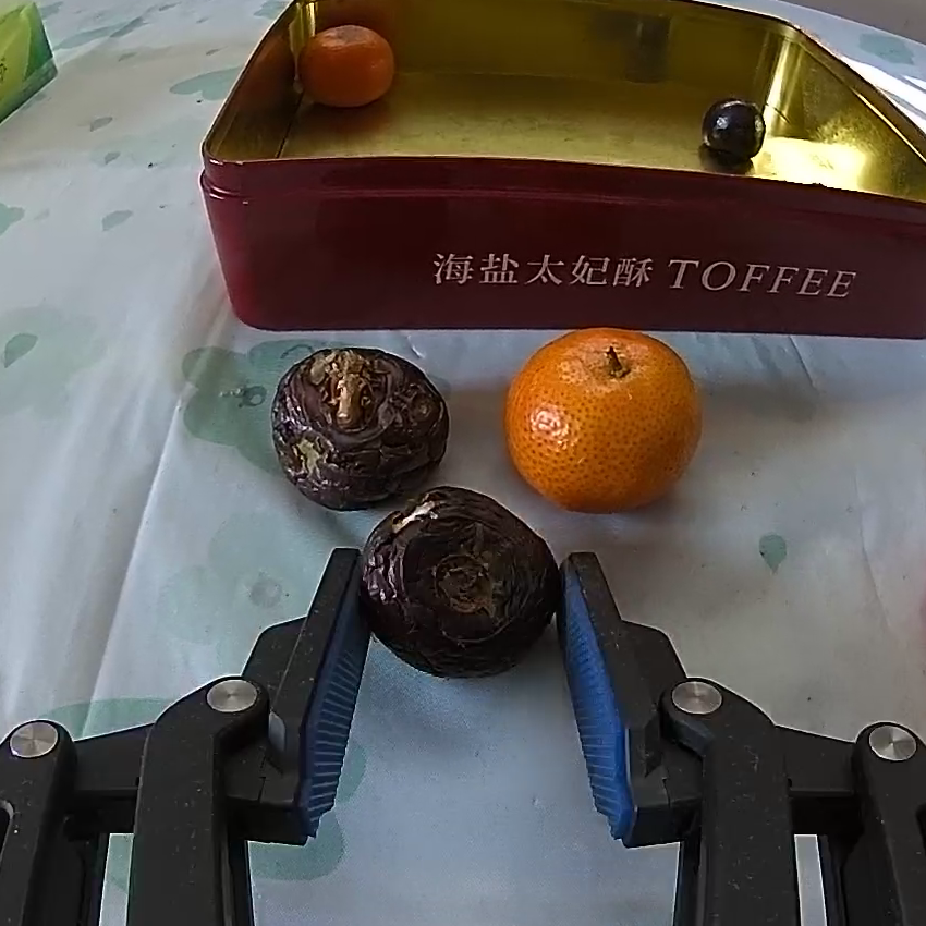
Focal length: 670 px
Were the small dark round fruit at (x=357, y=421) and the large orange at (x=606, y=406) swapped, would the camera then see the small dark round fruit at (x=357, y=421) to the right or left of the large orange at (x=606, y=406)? right
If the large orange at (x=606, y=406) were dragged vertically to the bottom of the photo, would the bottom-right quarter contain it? yes
